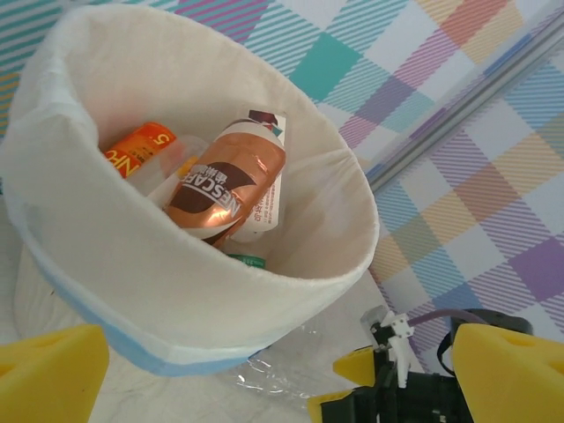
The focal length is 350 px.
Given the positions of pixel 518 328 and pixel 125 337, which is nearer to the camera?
pixel 125 337

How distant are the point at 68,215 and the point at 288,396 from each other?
434 mm

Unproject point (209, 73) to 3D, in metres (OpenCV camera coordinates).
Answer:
(-0.068, -0.140, 0.347)

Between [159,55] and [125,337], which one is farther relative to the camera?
[159,55]

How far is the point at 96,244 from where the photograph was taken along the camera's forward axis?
0.163 metres

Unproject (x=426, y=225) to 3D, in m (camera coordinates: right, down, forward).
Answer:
(0.334, 0.028, 0.769)

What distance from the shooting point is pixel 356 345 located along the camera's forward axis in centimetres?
63.8

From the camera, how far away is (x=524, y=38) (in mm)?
605

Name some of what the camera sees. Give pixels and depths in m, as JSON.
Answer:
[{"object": "bin wall", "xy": [176, 291], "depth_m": 0.173}, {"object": "orange-labelled bottle", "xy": [141, 150], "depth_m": 0.321}]

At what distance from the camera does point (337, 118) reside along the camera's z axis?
0.588 meters

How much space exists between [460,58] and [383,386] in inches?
21.09

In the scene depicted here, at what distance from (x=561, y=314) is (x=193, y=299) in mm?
699

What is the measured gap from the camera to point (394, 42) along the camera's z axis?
48.8 cm

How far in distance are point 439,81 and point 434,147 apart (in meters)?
0.174

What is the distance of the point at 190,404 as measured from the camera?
1.326 feet

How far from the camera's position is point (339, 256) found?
0.935 feet

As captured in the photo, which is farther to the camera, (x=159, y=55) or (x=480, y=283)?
(x=480, y=283)

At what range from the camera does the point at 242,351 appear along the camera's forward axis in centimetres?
24.5
